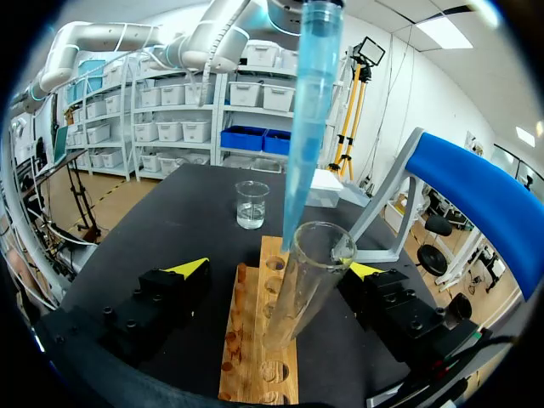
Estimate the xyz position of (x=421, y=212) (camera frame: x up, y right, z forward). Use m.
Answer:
(-0.214, 2.287, 2.129)

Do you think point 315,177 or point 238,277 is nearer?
point 238,277

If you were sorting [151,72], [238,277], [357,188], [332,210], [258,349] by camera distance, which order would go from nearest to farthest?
[258,349] → [238,277] → [332,210] → [357,188] → [151,72]

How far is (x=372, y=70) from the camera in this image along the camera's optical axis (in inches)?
65.53

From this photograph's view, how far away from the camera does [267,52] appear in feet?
4.057

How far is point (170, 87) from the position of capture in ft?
4.594

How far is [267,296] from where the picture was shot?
0.501 ft

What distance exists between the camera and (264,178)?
0.595 meters

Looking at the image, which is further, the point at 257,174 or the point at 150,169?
the point at 150,169

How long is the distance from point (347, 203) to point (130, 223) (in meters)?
0.591

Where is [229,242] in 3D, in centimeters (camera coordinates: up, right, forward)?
(-8.3, -8.6, 32.4)

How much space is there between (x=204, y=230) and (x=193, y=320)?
0.624 ft

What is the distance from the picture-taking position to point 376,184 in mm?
2492

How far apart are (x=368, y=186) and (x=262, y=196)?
2539mm

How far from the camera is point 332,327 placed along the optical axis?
19.6 cm

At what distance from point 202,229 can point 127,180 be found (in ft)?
8.074

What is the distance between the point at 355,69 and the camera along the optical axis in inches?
48.86

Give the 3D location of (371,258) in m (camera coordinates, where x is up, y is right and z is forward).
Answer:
(-0.122, 0.193, 0.313)

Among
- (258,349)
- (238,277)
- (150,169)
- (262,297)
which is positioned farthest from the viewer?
(150,169)

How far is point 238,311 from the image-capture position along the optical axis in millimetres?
156

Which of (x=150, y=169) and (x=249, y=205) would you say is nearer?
(x=249, y=205)

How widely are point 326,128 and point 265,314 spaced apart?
2182 mm

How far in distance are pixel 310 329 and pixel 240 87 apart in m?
1.705
